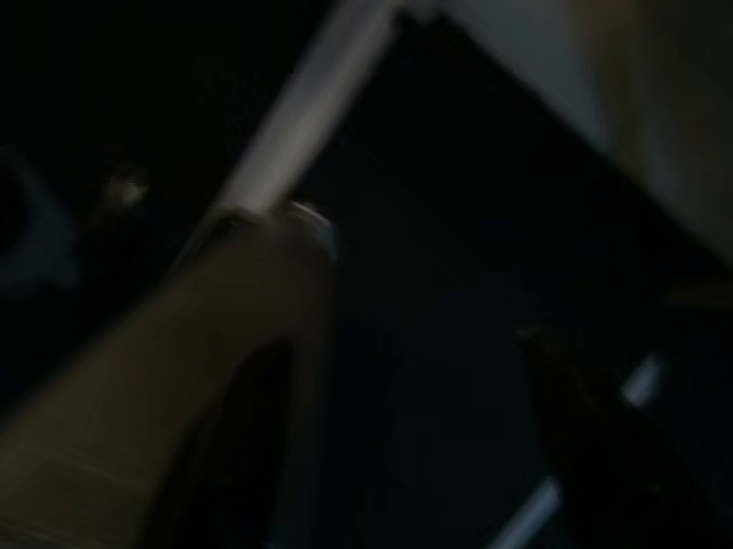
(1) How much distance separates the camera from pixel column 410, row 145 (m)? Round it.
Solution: Approx. 0.63m.
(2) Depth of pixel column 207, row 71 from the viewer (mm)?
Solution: Approx. 564mm.
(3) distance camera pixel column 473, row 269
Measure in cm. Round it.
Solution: Approx. 69cm.
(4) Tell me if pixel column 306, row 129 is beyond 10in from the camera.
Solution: Yes.
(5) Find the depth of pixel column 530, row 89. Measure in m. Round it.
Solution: Approx. 0.63m.
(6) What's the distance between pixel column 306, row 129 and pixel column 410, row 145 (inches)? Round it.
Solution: Approx. 6in.
